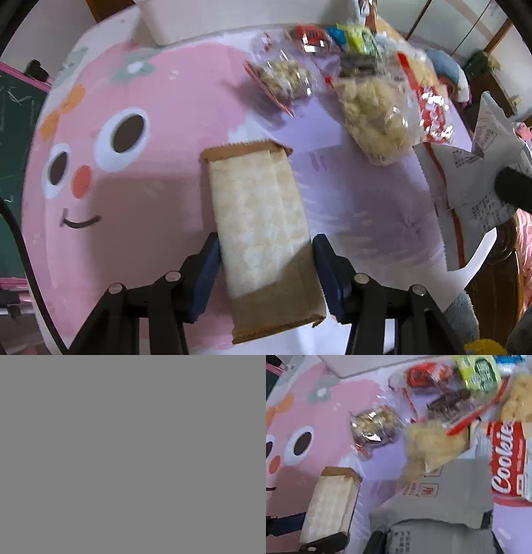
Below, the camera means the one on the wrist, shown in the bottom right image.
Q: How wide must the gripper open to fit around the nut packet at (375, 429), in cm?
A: Best guess: 5.6 cm.
